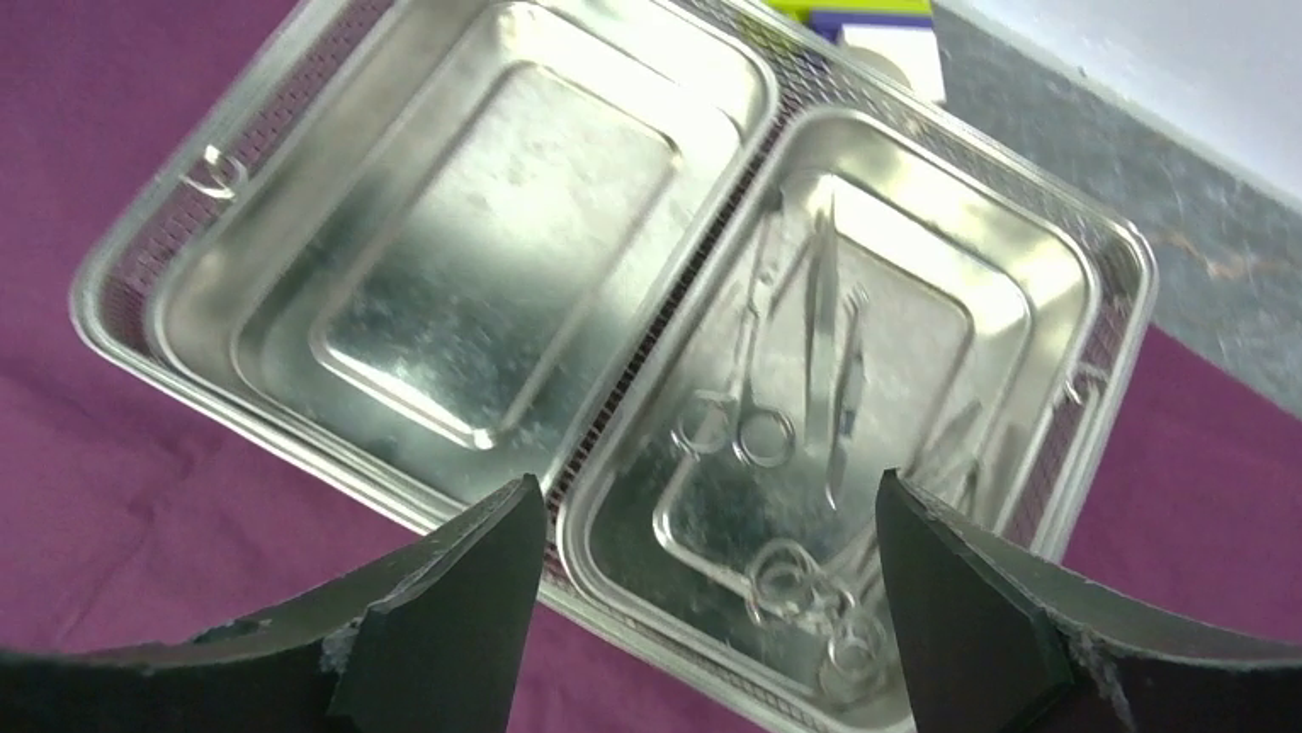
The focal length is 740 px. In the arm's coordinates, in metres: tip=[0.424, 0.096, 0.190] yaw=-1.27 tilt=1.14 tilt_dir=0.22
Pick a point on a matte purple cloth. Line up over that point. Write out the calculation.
Matte purple cloth: pixel (172, 531)
Spot straight below the gripper: (642, 548)
Gap right in the picture ≈ -0.186 m
Gap up in the picture ≈ 0.004 m
Picture right, in the arm's axes = (cos(yaw), sin(yaw)) = (cos(-1.27), sin(-1.27)) = (0.296, -0.955)
Picture up, in the arm's axes = (-sin(yaw), cos(yaw)) = (0.955, 0.296)
Move = gap right * picture right + gap up * picture up = -0.186 * (0.296, -0.955) + 0.004 * (0.955, 0.296) = (-0.051, 0.179) m
New position = tip + move = (0.424, 0.096) + (-0.051, 0.179) = (0.373, 0.275) m
Length of the move = sqrt((-0.051)^2 + 0.179^2) = 0.186 m
Lined up already (within 0.02 m)? 0.186 >= 0.02, so no
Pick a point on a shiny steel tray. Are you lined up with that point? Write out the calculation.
Shiny steel tray: pixel (417, 296)
Spot straight below the gripper: (642, 548)
Gap right in the picture ≈ -0.101 m
Gap up in the picture ≈ 0.106 m
Picture right, in the arm's axes = (cos(yaw), sin(yaw)) = (cos(-1.27), sin(-1.27)) = (0.296, -0.955)
Picture up, in the arm's axes = (-sin(yaw), cos(yaw)) = (0.955, 0.296)
Move = gap right * picture right + gap up * picture up = -0.101 * (0.296, -0.955) + 0.106 * (0.955, 0.296) = (0.071, 0.128) m
New position = tip + move = (0.424, 0.096) + (0.071, 0.128) = (0.495, 0.224) m
Length of the move = sqrt(0.071^2 + 0.128^2) = 0.146 m
Lined up (within 0.02 m)? 0.146 >= 0.02, so no
